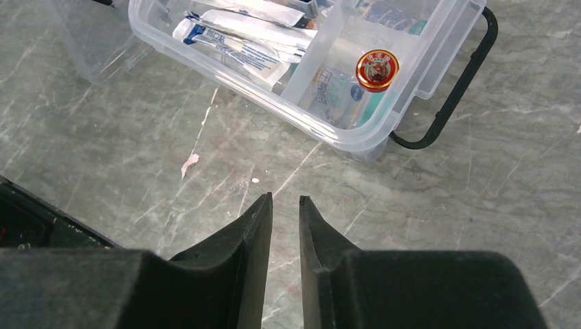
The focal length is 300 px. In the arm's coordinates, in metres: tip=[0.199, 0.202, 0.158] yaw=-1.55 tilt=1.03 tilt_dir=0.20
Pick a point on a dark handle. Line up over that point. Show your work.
Dark handle: at (479, 55)
Where the gripper would land: (334, 201)
Gap right in the picture ≈ 0.114 m
Gap up in the picture ≈ 0.100 m
Picture right, in the arm's axes = (cos(yaw), sin(yaw)) = (cos(-1.55), sin(-1.55)) = (0.021, -1.000)
Picture up, in the arm's axes = (-sin(yaw), cos(yaw)) = (1.000, 0.021)
Move = gap right · picture right + gap up · picture up = 0.114 · (0.021, -1.000) + 0.100 · (1.000, 0.021) = (0.102, -0.112) m
Goal = tip + move = (0.199, 0.202) + (0.102, -0.112) = (0.301, 0.090) m
Length of the move = √(0.102² + (-0.112)²) = 0.151 m
Lined up before the move (within 0.02 m)? 0.151 ≥ 0.02, so no
